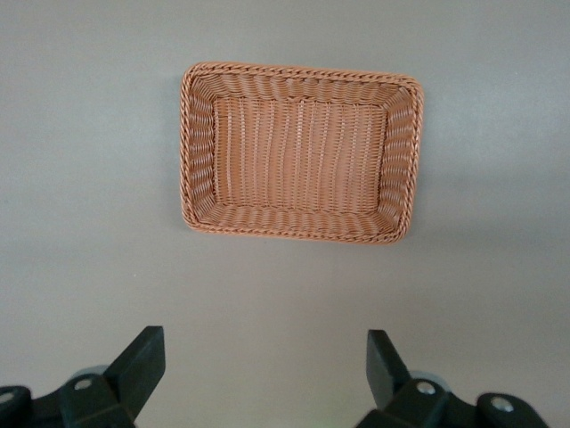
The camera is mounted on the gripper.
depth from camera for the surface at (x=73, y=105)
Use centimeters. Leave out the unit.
54.8
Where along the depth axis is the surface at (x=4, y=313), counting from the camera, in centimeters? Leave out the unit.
61.7
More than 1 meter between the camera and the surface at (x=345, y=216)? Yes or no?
No
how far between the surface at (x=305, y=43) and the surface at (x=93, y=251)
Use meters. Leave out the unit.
0.492
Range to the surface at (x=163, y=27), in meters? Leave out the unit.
0.525
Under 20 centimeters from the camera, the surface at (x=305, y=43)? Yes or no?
No
